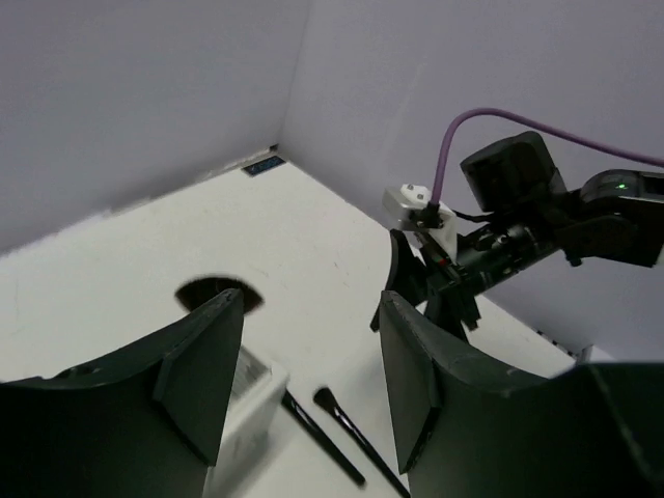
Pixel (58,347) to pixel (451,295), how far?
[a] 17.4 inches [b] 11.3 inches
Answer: [a]
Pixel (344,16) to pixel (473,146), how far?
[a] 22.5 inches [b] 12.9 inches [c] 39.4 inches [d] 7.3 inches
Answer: [b]
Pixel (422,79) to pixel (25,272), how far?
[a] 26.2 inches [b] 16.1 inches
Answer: [a]
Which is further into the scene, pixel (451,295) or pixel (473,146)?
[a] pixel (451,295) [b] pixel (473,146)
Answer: [b]
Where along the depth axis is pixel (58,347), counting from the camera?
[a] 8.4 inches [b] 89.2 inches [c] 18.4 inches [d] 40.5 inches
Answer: [c]
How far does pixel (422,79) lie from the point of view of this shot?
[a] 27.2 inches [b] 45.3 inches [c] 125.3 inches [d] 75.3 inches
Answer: [a]
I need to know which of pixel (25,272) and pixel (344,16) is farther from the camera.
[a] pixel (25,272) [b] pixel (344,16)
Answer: [b]
